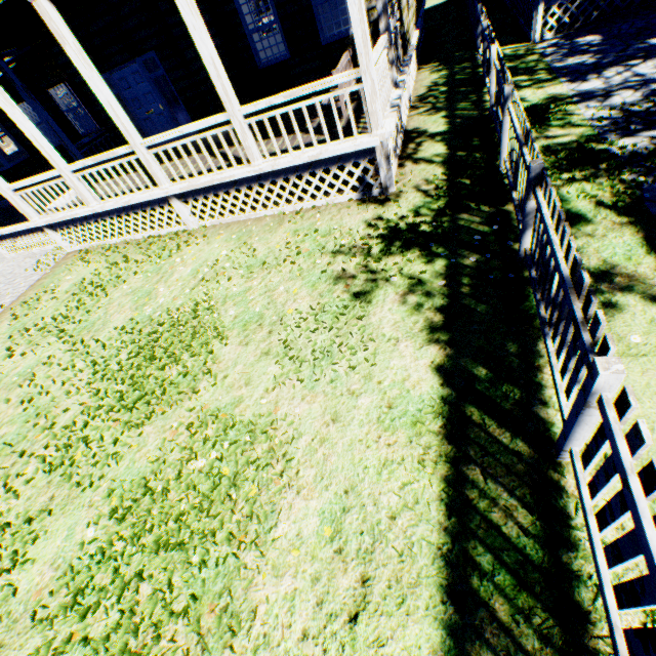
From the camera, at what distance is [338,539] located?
283cm

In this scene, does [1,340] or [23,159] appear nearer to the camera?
[1,340]

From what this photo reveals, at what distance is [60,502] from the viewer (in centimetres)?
400

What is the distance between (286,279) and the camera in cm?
564

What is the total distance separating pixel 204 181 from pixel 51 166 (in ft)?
39.9

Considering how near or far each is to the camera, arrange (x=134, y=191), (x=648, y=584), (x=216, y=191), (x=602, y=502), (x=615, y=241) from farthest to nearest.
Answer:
(x=134, y=191) > (x=216, y=191) > (x=615, y=241) > (x=602, y=502) > (x=648, y=584)

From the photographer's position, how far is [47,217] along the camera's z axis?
927 centimetres

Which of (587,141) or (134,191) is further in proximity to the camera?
(134,191)

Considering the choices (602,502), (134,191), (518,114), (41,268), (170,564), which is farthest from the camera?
(41,268)

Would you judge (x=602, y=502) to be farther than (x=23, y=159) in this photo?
No

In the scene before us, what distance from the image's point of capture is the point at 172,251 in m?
7.86

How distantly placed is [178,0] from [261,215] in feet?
11.9

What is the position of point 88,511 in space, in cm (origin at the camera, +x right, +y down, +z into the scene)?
(-276, 212, 378)

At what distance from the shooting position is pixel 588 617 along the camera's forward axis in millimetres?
2115

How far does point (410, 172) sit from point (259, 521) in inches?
262

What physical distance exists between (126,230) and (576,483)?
11469mm

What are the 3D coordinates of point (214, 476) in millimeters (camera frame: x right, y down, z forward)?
(-1223, 1600, 3543)

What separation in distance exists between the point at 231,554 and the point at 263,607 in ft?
1.78

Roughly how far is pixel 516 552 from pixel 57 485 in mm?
5166

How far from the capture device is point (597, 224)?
14.1 feet

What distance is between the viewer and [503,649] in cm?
214

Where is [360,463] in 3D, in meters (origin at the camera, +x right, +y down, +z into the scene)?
(0.32, 1.33, 3.20)

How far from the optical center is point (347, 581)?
2.62 m
